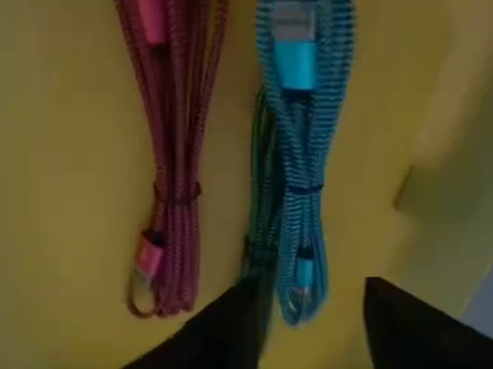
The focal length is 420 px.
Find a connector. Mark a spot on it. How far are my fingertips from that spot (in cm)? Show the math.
Where the fingertips would meet: at (317, 296), depth: about 11.0 cm
Connector: at (292, 22), depth: about 12.5 cm
Ahead = object depth - fingertip depth = 12.5 - 11.0 = 1.5 cm
Right of the fingertips: about -0.6 cm
Down from the fingertips: about -8.0 cm
Distance = sqrt(ahead^2 + right^2 + down^2) = sqrt(1.5^2 + (-0.6)^2 + (-8.0)^2) = 8.2 cm
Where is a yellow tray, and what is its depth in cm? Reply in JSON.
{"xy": [483, 60], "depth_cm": 18.6}
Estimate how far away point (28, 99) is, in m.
0.158
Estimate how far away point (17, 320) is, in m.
0.213
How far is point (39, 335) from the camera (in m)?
0.220
